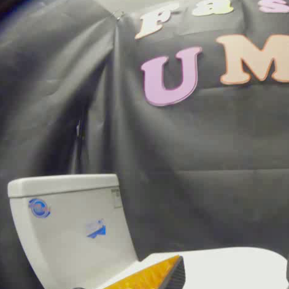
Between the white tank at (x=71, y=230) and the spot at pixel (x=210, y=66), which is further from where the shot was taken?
That would be the spot at pixel (x=210, y=66).
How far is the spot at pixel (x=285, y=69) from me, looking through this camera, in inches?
It's roughly 26.0 in from the lens.
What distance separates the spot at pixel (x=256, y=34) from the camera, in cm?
Its depth is about 75.0 cm.
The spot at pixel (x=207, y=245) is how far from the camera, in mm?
Estimated at 689 mm.
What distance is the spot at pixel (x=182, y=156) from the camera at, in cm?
Roughly 80.6 cm.
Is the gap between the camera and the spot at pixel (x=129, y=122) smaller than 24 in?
No.
